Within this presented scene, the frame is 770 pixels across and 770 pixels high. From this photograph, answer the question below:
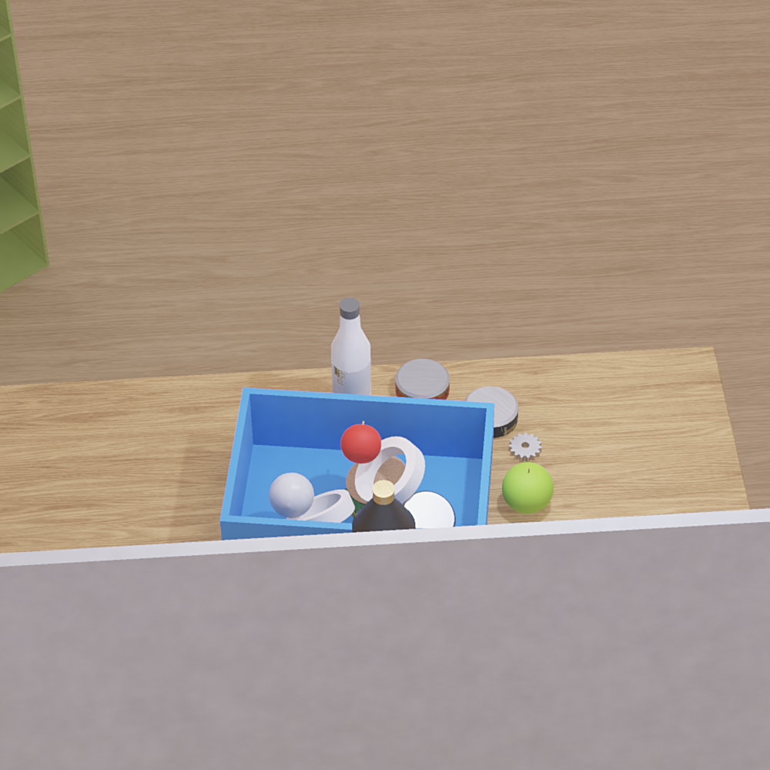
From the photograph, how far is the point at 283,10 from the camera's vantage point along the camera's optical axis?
5834mm

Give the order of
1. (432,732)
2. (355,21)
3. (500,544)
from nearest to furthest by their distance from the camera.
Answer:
(500,544) < (432,732) < (355,21)

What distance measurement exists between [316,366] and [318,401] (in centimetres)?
145.3

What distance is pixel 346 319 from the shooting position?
3551mm

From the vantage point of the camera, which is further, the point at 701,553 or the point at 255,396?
the point at 255,396

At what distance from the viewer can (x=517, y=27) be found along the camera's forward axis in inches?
227.72

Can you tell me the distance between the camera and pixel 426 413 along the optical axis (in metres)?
3.575

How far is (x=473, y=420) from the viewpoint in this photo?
3577 mm

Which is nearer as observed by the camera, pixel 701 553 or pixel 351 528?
pixel 701 553

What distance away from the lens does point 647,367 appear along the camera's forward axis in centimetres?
377.1

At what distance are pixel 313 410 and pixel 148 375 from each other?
1.475m

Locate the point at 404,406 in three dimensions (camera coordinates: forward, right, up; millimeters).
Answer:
(3567, 29, -33)

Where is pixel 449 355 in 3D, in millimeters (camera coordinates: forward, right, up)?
(5047, 137, 63)

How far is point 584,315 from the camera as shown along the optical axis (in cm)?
512.4

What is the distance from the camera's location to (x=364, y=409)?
3579 millimetres

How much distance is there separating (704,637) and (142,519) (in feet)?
3.113

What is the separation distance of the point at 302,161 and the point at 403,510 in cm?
234.1

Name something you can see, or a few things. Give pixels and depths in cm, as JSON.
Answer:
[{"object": "can", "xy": [423, 380], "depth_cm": 370.7}]
